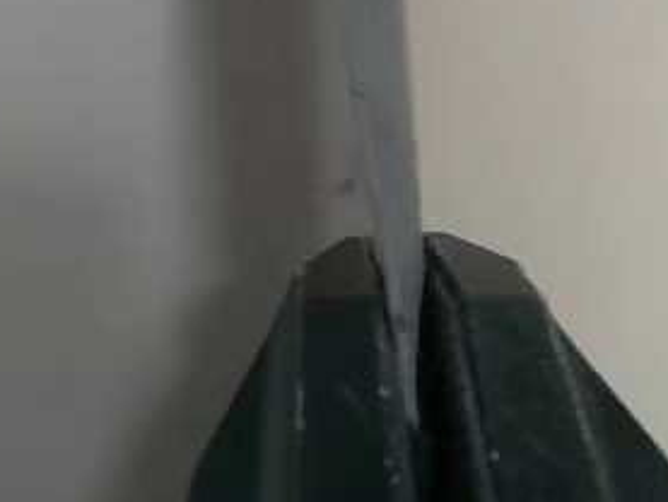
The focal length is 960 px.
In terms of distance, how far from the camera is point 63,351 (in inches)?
3.73

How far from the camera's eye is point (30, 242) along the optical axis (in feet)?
0.326

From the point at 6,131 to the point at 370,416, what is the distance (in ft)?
0.197

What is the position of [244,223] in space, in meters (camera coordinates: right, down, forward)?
(-0.009, -0.003, 0.101)

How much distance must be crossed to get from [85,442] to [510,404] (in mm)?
44

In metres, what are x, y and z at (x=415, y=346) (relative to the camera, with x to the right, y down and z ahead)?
(0.007, 0.008, 0.081)

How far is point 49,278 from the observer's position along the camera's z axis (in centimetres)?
9.8

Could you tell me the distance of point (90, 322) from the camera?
0.096 m

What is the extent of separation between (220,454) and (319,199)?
0.042 metres

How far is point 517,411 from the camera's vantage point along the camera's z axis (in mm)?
66

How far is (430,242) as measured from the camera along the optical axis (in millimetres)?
82

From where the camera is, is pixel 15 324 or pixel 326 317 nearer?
pixel 326 317

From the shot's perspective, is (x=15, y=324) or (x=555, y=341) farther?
(x=15, y=324)

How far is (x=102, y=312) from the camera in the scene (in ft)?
0.317

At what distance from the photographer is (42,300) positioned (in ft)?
0.318

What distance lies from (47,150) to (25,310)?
19 millimetres

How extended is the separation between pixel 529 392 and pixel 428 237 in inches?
0.78

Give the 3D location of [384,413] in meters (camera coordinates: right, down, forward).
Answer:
(0.003, 0.011, 0.066)

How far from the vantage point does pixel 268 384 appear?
0.069m
